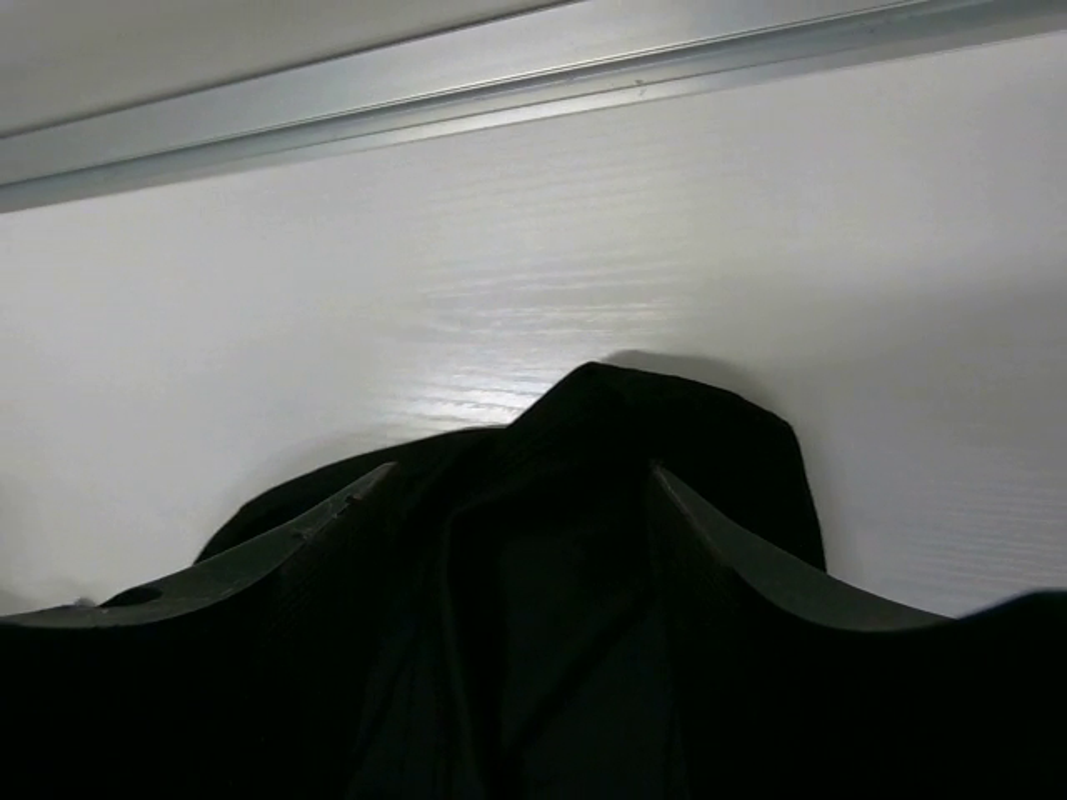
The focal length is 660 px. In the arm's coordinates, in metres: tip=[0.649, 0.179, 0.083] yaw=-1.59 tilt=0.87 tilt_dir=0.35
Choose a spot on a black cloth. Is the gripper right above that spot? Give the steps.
Black cloth: pixel (576, 600)
Going straight down, the gripper lands at: (594, 449)
Error right in the picture ~ -0.009 m
Error up in the picture ~ -0.050 m
Picture right, in the arm's axes = (cos(yaw), sin(yaw)) = (cos(-1.59), sin(-1.59)) = (-0.019, -1.000)
Picture up, in the arm's axes = (-sin(yaw), cos(yaw)) = (1.000, -0.019)
Move = error right * picture right + error up * picture up = -0.009 * (-0.019, -1.000) + (-0.050) * (1.000, -0.019) = (-0.050, 0.010) m
New position = tip + move = (0.649, 0.179) + (-0.050, 0.010) = (0.599, 0.189) m
Distance to move = sqrt((-0.050)**2 + 0.010**2) = 0.051 m
Lined up (within 0.02 m)? 0.051 >= 0.02, so no
